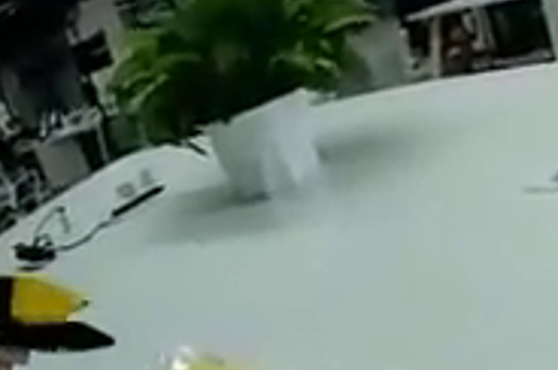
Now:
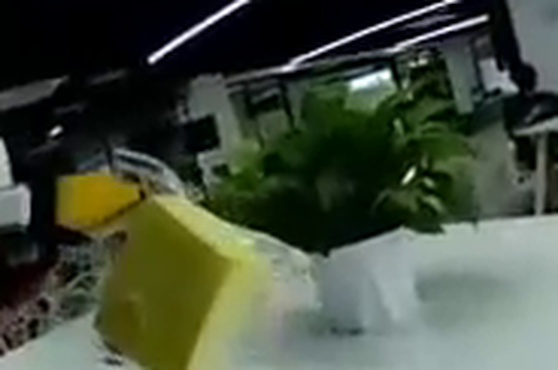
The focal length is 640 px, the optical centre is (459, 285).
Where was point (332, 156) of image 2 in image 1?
[224, 26]
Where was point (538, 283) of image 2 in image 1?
[437, 132]
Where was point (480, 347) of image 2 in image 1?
[384, 191]
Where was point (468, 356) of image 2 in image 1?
[373, 199]
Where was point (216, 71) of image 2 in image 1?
out of view
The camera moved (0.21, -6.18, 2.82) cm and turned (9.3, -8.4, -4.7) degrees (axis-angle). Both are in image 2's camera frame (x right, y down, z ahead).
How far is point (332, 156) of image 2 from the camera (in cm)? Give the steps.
In image 1: (224, 26)
Lens distortion: too large to triangulate
Estimated depth ≈ 79.1 cm
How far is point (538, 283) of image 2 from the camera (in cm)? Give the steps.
In image 1: (437, 132)
Lens distortion: small
Corrected for the turn = (437, 132) rotated by (-9.3, 8.4, 4.7) degrees = (539, 241)
Disparity in y = 241 - 283 = -42 px
Pixels from centre = 241 - 285 = -44 px
Depth = (focal length * move down - pixels from centre * move ahead) / disparity = (640 * (-6.18) - (-44) * 2.82) / (-42) = (-3955.2 - (-124.08)) / (-42) = -3831.12 / (-42) = 91.2 cm
